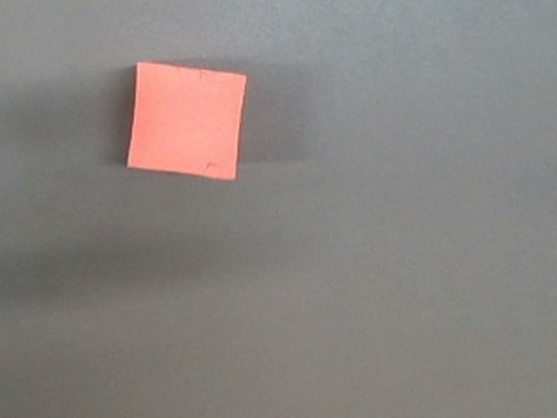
Planning a pinch grasp: is the orange block at (186, 108) narrower than the 20 centimetres finger gap? Answer in JSON. -> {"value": true}
What's the camera depth reading for the orange block at (186, 108)? Use centimeters. Answer in JSON. -> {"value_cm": 40.3}
